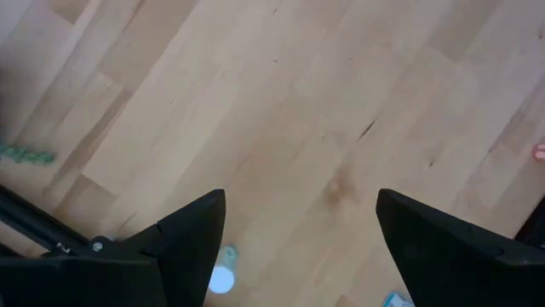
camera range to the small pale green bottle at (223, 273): 25.8 centimeters
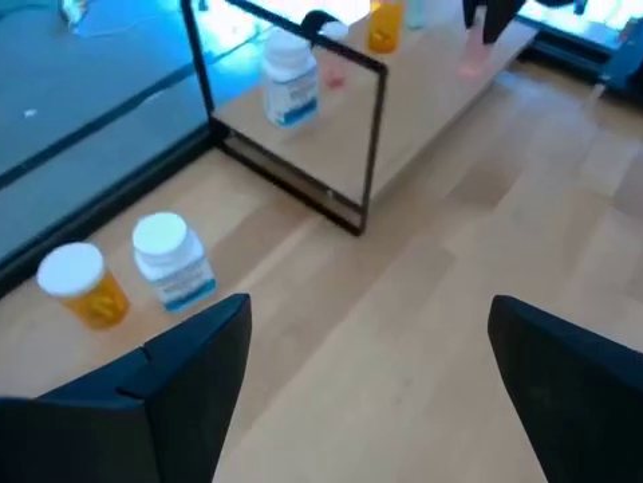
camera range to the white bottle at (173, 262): 32.1 centimeters
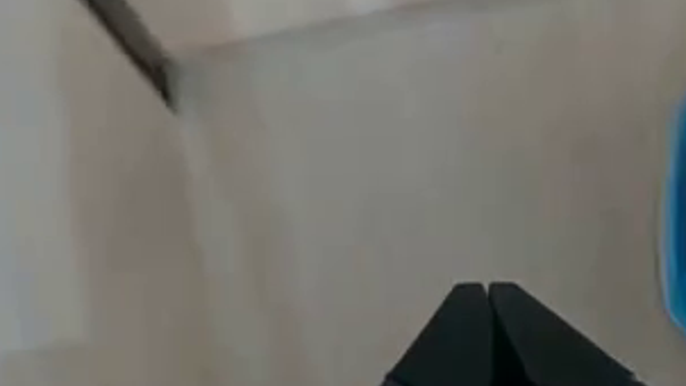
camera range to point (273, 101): 15.2 centimeters
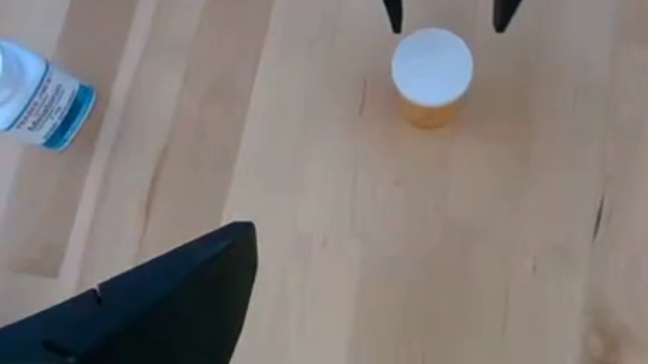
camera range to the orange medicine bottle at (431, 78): 30.1 centimeters
